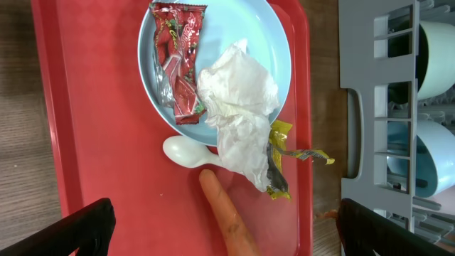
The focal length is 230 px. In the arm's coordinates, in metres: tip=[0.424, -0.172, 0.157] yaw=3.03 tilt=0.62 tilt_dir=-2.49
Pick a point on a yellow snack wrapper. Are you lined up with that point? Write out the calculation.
Yellow snack wrapper: at (284, 153)
Where the gripper would land if it went straight down: (153, 154)
Offset right in the picture ≈ 0.143 m
Offset up in the picture ≈ -0.002 m
Picture right, in the arm's axes = (cos(yaw), sin(yaw)) = (cos(3.03), sin(3.03)) = (-0.994, 0.111)
Picture up, in the arm's axes = (-sin(yaw), cos(yaw)) = (-0.111, -0.994)
Move = offset right · picture right + offset up · picture up = 0.143 · (-0.994, 0.111) + (-0.002) · (-0.111, -0.994) = (-0.142, 0.018) m
Goal = tip + move = (0.424, -0.172) + (-0.142, 0.018) = (0.282, -0.154) m
Distance to move = √((-0.142)² + 0.018²) = 0.143 m
Lined up (within 0.02 m)? 0.143 ≥ 0.02, so no
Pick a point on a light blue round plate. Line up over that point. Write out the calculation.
Light blue round plate: at (277, 43)
Where the gripper would land if it went straight down: (153, 154)
Offset right in the picture ≈ 0.148 m
Offset up in the picture ≈ 0.134 m
Picture right, in the arm's axes = (cos(yaw), sin(yaw)) = (cos(3.03), sin(3.03)) = (-0.994, 0.111)
Picture up, in the arm's axes = (-sin(yaw), cos(yaw)) = (-0.111, -0.994)
Move = offset right · picture right + offset up · picture up = 0.148 · (-0.994, 0.111) + 0.134 · (-0.111, -0.994) = (-0.162, -0.117) m
Goal = tip + move = (0.424, -0.172) + (-0.162, -0.117) = (0.262, -0.289) m
Distance to move = √((-0.162)² + (-0.117)²) = 0.200 m
Lined up before the move (within 0.02 m)? 0.200 ≥ 0.02, so no
